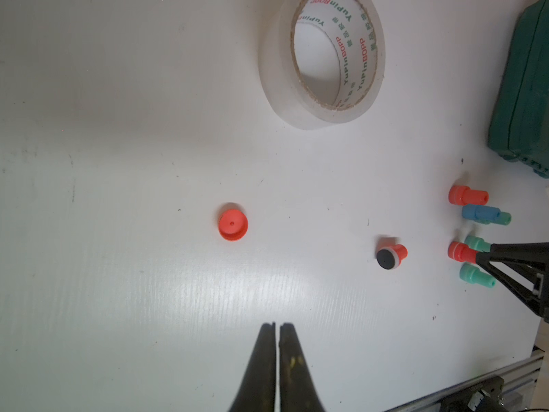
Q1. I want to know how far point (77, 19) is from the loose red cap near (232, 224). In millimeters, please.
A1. 167 mm.

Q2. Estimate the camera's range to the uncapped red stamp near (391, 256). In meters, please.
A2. 0.266 m.

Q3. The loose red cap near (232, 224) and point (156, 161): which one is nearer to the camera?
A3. Point (156, 161).

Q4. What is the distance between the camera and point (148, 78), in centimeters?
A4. 17.0 cm.

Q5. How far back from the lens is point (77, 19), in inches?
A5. 5.9 in.

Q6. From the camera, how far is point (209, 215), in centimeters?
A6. 20.1 cm.

